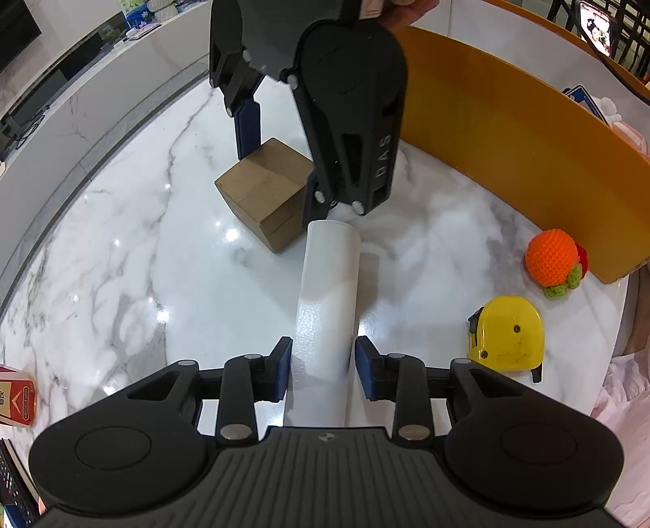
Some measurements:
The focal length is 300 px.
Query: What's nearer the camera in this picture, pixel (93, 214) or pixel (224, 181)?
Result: Pixel (224, 181) is closest.
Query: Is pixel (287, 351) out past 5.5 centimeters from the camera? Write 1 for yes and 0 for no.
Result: 1
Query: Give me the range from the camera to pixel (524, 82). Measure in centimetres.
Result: It's 12.3 centimeters away.
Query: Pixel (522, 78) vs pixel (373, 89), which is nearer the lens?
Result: Closer: pixel (373, 89)
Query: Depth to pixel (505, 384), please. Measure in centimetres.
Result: 7.6 centimeters, roughly.
